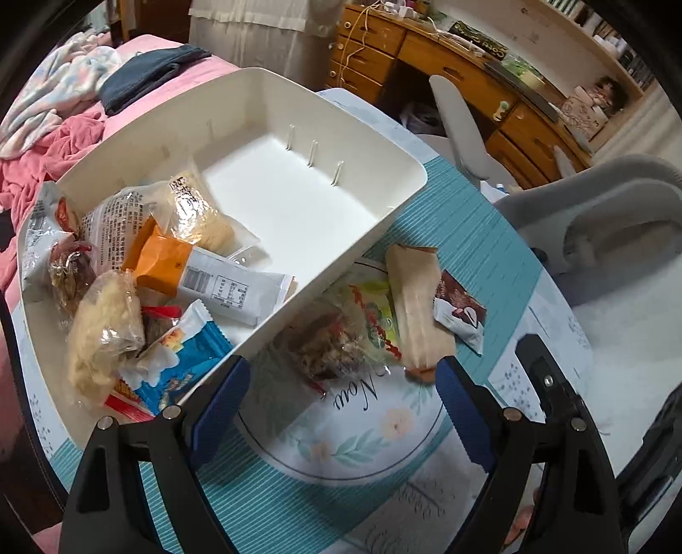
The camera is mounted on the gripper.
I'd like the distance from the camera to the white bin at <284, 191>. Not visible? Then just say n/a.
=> 10.0 inches
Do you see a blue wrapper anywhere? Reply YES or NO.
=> YES
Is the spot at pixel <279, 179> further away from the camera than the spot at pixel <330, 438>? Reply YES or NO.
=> YES
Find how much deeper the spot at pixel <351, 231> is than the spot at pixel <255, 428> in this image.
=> 2.9 inches
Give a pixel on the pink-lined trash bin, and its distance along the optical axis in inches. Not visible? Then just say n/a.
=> n/a
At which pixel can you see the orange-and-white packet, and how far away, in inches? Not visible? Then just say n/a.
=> <200, 273>, 6.6 inches
